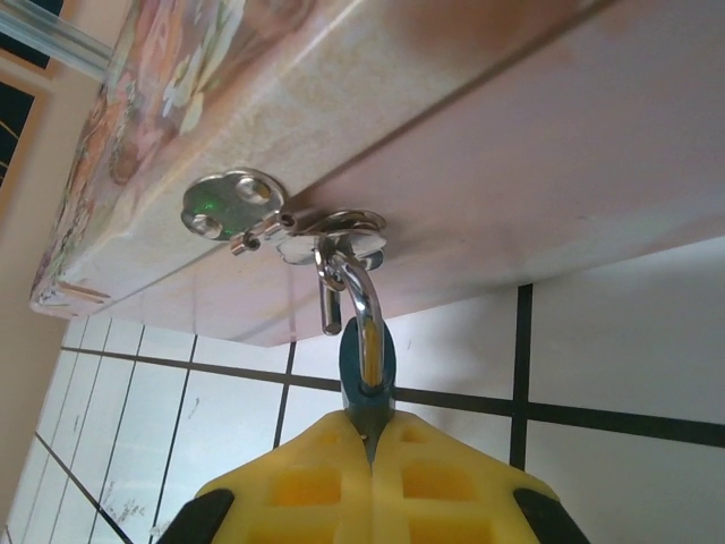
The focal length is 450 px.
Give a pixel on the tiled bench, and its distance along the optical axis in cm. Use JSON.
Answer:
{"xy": [634, 339], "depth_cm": 9.2}

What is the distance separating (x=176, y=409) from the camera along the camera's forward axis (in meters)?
0.248

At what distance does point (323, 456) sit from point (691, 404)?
0.069 metres

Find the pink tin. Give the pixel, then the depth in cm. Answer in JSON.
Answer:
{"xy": [476, 125], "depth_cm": 5.9}

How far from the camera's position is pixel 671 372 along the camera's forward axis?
86 millimetres

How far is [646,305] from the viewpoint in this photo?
92 millimetres

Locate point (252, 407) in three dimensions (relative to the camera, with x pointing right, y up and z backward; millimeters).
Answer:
(-47, -56, -192)

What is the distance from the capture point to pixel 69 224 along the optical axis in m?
0.132

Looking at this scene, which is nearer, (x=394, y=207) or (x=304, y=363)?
(x=394, y=207)

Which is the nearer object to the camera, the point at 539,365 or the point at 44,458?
the point at 539,365

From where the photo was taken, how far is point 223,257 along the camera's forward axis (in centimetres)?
10.0

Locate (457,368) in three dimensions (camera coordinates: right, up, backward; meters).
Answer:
(0.026, -0.025, -0.122)

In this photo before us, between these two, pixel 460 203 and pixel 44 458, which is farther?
pixel 44 458

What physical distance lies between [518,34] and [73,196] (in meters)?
0.149

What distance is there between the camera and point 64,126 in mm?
635

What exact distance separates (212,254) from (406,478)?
61mm

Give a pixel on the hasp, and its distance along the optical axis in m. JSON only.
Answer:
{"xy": [231, 211], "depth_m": 0.075}

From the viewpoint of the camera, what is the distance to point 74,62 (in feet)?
2.113

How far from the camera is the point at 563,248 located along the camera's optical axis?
0.307ft

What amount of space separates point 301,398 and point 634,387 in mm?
113
